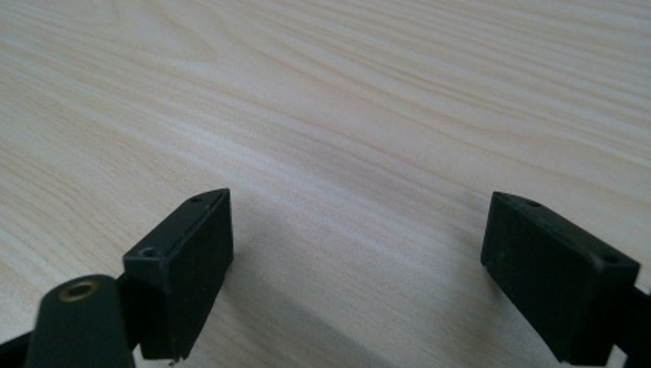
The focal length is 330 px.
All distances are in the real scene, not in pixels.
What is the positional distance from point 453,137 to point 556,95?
0.165ft

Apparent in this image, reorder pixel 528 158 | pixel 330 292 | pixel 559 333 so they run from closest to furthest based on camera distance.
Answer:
1. pixel 559 333
2. pixel 330 292
3. pixel 528 158

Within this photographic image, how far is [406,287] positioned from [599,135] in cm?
9.7

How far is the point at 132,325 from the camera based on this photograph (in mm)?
61

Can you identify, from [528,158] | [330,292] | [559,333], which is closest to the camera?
[559,333]

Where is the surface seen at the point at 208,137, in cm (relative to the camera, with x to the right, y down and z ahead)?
(-4.4, -1.7, 12.5)

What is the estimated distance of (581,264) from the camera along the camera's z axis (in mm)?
61

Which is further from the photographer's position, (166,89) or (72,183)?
(166,89)

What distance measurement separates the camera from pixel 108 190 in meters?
0.114

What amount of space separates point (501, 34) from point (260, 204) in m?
0.135

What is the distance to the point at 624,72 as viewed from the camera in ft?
0.462

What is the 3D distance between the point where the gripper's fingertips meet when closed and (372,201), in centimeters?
0.7

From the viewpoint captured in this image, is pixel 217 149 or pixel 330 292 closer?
pixel 330 292

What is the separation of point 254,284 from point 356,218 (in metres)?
0.038

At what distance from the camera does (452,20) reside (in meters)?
0.159

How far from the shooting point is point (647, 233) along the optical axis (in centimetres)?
10.6

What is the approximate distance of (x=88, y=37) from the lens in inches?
6.01

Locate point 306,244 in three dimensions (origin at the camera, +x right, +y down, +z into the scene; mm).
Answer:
(-6, 19, 105)

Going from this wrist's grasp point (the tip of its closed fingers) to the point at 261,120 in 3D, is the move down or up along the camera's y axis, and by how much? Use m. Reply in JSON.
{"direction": "up", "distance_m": 0.031}

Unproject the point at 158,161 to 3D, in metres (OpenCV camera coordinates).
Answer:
(-0.060, -0.008, 0.120)

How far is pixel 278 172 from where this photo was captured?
0.388 feet

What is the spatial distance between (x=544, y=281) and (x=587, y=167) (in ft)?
0.241

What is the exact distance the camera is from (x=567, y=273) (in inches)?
2.51

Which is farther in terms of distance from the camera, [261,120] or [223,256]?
[261,120]

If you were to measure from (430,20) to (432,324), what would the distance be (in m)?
0.137

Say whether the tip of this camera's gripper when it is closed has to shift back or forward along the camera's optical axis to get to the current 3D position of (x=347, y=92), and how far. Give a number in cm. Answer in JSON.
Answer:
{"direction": "forward", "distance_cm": 2.4}

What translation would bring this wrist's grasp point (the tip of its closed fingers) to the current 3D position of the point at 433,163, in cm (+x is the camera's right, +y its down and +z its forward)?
(3.0, -1.4, 0.8)
